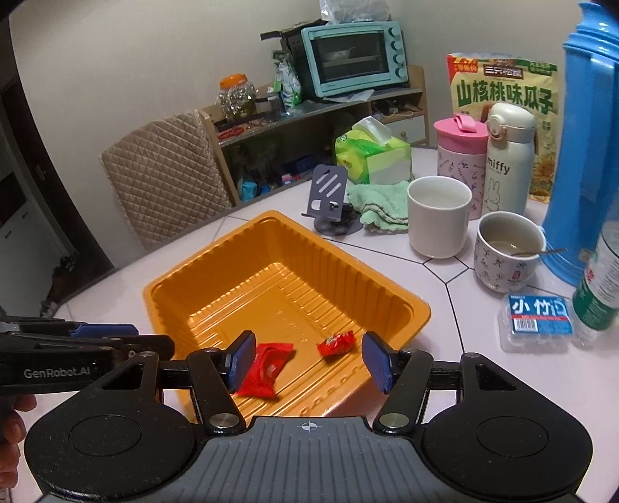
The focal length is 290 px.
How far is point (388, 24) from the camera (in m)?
0.839
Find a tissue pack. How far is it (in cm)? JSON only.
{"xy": [371, 155], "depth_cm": 45.9}
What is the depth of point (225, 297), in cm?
38.7
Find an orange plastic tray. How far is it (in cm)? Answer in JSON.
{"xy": [217, 248], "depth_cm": 37.1}
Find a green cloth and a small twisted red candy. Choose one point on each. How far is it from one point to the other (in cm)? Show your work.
Green cloth: at (381, 207), depth ≈ 40.5 cm
Small twisted red candy: at (337, 343), depth ≈ 27.6 cm
Gap in the image plane ≈ 17.9 cm
Depth gap = 40.5 − 27.6 = 12.9 cm
Straight-line distance = √(gap in the image plane² + depth gap²) = √(17.9² + 12.9²) = 22.1 cm
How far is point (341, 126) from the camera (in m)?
1.150
